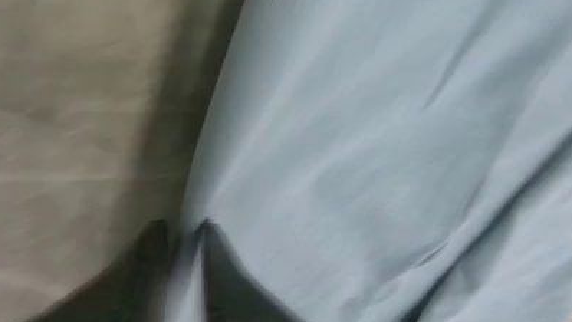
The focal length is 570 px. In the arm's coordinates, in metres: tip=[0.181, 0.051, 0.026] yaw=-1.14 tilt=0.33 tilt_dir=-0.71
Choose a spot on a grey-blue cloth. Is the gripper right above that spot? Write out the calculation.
Grey-blue cloth: at (426, 141)
Spot straight below the gripper: (164, 182)
Error right in the picture ≈ 0.085 m
Error up in the picture ≈ -0.003 m
Picture right, in the arm's axes = (cos(yaw), sin(yaw)) = (cos(-1.14), sin(-1.14)) = (0.418, -0.909)
Picture up, in the arm's axes = (-sin(yaw), cos(yaw)) = (0.909, 0.418)
Move = error right × picture right + error up × picture up = 0.085 × (0.418, -0.909) + (-0.003) × (0.909, 0.418) = (0.033, -0.079) m
New position = tip + move = (0.181, 0.051) + (0.033, -0.079) = (0.214, -0.028) m
Distance to move = √(0.033² + (-0.079)²) = 0.086 m
Lined up (within 0.02 m)? 0.086 ≥ 0.02, so no
